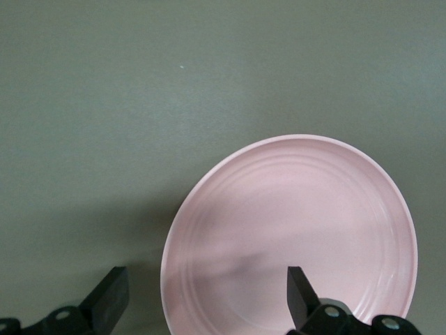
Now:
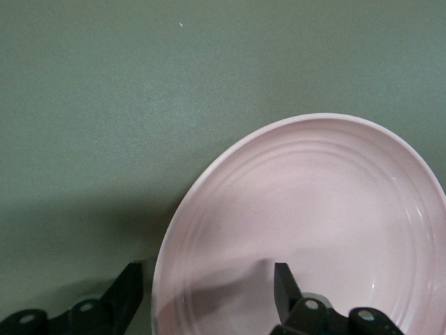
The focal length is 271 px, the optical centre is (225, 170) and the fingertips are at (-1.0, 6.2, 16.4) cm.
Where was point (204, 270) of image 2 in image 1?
[203, 258]
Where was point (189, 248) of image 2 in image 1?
[190, 240]
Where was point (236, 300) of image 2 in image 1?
[231, 284]
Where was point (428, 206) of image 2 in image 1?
[391, 207]
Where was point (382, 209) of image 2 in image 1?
[353, 209]
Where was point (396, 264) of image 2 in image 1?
[367, 255]
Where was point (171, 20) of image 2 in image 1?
[172, 62]
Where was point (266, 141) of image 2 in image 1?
[252, 155]
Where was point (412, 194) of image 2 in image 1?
[378, 197]
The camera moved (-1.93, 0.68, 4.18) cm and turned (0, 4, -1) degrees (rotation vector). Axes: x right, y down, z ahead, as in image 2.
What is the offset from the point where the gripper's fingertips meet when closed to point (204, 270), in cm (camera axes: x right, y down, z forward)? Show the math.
Match in image 1: (203, 258)
Lens distortion: small
Corrected for the turn = (203, 258) rotated by (0, -4, 1) degrees = (182, 258)
Disparity in x = 182 − 204 = -22 px
Pixels from centre = 182 − 225 = -43 px
Depth = (focal length × move right − pixels from centre × move ahead) / disparity = (271 × (-1.93) − (-43) × 4.18) / (-22) = (-523.03 − (-179.74)) / (-22) = -343.29 / (-22) = 15.6 cm
Right of the camera = (x − centre x) × depth / focal length = (204 − 225) × 15.6 / 271 = -1.2 cm
Down from the camera = (y − centre y) × depth / focal length = (270 − 170) × 15.6 / 271 = 5.8 cm
From the fingertips = (right, down, depth) − fingertips = (-1.2, 5.8, 15.6) − (-1.0, 6.2, 16.4) = (-0.2, -0.4, -0.8) cm
Between the fingers? yes
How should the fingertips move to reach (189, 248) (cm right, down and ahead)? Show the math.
Match in image 1: (190, 240)
Lens distortion: small
Corrected for the turn = (190, 240) rotated by (0, -4, 1) degrees = (169, 240)
Disparity in x = 169 − 189 = -20 px
Pixels from centre = 169 − 225 = -56 px
Depth = (focal length × move right − pixels from centre × move ahead) / disparity = (271 × (-1.93) − (-56) × 4.18) / (-20) = (-523.03 − (-234.08)) / (-20) = -288.95 / (-20) = 14.4 cm
Right of the camera = (x − centre x) × depth / focal length = (189 − 225) × 14.4 / 271 = -1.9 cm
Down from the camera = (y − centre y) × depth / focal length = (248 − 170) × 14.4 / 271 = 4.1 cm
From the fingertips = (right, down, depth) − fingertips = (-1.9, 4.1, 14.4) − (-1.0, 6.2, 16.4) = (-0.9, -2.1, -2.0) cm
Between the fingers? no
